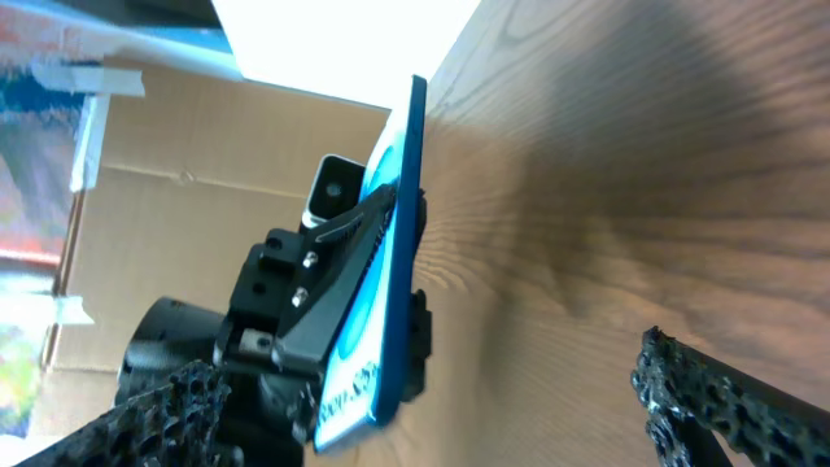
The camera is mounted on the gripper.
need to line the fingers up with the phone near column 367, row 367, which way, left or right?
left
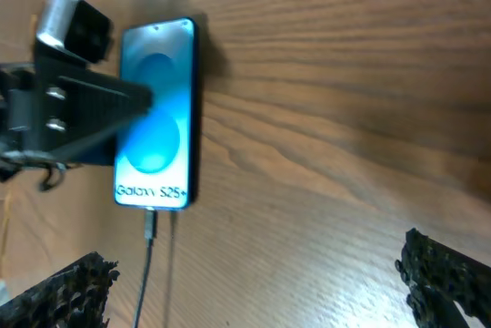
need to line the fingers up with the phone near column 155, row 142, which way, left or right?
left
